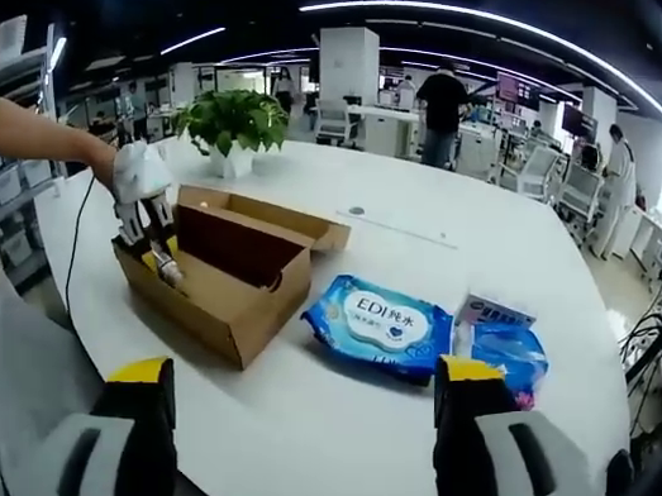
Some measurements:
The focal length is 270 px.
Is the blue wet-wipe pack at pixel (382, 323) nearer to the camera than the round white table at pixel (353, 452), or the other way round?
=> the round white table
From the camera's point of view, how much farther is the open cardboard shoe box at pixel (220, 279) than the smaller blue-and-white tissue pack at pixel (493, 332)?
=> Looks like 132 mm.
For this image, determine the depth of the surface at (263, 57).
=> I'd say 4976 mm.
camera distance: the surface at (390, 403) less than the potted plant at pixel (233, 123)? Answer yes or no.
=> Yes.
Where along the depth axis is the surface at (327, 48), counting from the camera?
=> I'd estimate 4517 mm.
